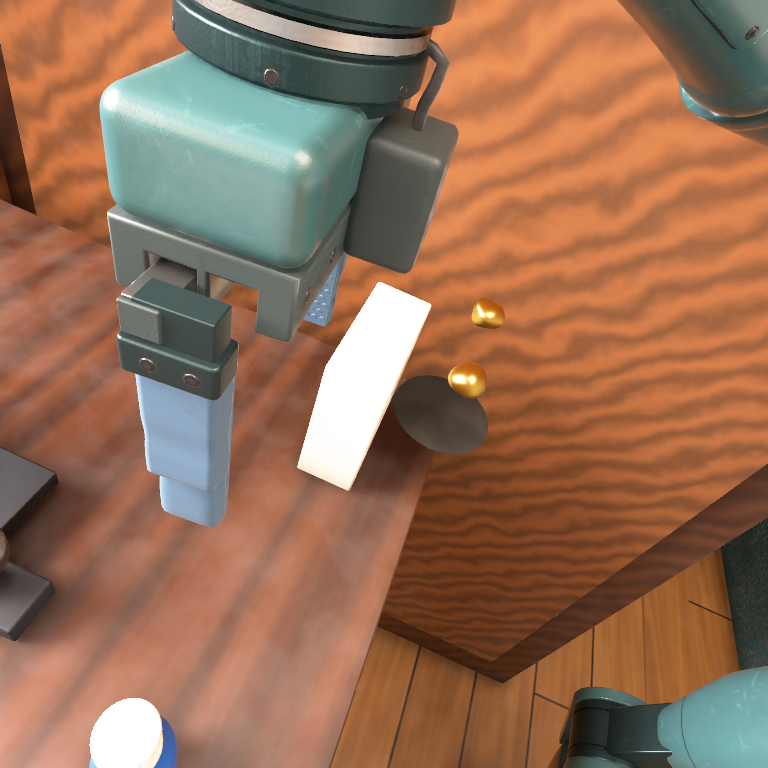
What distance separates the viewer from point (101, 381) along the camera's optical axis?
474mm

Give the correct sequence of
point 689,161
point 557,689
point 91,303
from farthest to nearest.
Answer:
point 557,689
point 91,303
point 689,161

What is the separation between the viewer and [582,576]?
776 millimetres

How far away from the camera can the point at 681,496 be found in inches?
24.38

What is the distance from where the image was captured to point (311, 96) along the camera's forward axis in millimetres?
120

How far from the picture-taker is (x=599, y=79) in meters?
0.39

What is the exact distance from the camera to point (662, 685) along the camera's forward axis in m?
1.24

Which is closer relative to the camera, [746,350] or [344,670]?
[344,670]

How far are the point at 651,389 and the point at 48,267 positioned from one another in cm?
61.8

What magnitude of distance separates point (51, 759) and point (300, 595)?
166mm

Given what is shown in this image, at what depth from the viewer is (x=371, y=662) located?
43.29 inches

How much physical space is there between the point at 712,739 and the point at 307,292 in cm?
61.0

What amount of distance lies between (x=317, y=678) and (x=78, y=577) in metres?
0.17

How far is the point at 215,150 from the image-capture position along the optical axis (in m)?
0.10

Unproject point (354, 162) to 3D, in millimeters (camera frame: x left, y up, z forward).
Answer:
(7, 54, 132)

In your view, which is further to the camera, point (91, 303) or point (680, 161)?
point (91, 303)

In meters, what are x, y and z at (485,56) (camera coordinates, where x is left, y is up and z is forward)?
(-0.075, 0.242, 0.401)

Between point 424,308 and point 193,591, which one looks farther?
point 424,308

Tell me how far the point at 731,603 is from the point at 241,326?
1.52 metres

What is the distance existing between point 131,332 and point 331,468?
33.9 cm

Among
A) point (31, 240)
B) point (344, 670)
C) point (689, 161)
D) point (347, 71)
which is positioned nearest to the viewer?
point (347, 71)

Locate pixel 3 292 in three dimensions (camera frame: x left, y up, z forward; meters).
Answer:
(0.358, 0.086, 0.510)

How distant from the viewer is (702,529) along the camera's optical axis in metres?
0.67
